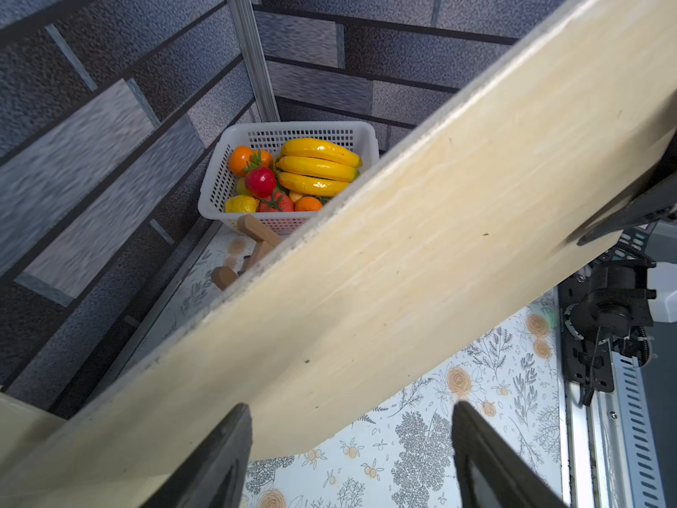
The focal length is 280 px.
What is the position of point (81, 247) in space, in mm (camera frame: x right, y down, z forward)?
(-389, -10, 446)

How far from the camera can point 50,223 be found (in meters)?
0.404

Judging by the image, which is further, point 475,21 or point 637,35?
point 475,21

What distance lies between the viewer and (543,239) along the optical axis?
0.201 metres

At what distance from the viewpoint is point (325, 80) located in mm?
661

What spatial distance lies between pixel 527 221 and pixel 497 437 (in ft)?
0.436

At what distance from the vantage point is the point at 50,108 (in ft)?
1.233

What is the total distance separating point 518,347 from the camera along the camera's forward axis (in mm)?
488

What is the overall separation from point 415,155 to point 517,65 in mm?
39

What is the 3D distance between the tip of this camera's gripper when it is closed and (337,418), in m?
0.229

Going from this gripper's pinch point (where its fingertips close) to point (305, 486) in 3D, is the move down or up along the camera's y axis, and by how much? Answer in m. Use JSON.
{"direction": "down", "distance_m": 0.260}

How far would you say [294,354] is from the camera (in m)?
0.159

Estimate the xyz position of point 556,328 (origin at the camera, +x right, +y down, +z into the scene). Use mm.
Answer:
(392, 125, 500)

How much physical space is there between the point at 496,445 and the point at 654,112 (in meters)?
0.183

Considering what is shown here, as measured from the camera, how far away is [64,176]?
16.06 inches

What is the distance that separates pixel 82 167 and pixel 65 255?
122 millimetres

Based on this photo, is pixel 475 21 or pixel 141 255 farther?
pixel 141 255

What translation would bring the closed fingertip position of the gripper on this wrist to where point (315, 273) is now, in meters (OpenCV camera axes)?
(-0.013, -0.043, 0.020)

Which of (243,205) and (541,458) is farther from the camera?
(243,205)

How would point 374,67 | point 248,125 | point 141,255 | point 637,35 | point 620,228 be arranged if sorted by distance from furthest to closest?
point 248,125 > point 374,67 > point 141,255 > point 620,228 > point 637,35

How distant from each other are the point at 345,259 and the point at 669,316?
19.49 inches

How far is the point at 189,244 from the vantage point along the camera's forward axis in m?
0.637

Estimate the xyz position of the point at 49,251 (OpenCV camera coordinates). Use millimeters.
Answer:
(-402, -3, 412)

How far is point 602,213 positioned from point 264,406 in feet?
0.946

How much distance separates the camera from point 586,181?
0.164 m

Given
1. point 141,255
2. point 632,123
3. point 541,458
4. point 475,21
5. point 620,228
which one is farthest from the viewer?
point 141,255

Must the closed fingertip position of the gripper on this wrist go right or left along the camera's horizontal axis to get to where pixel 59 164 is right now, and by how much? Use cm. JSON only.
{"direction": "left", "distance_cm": 38.1}
